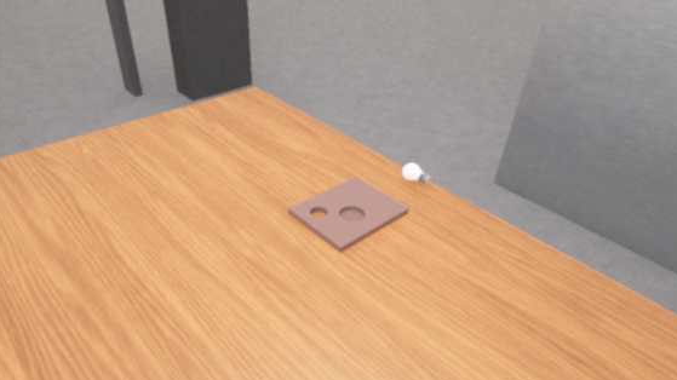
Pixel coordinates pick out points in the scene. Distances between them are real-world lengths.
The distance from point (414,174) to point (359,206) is 11.0 centimetres.
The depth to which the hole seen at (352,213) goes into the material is 0.7 centimetres.
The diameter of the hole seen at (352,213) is 3.4 centimetres.
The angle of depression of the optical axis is 34 degrees.
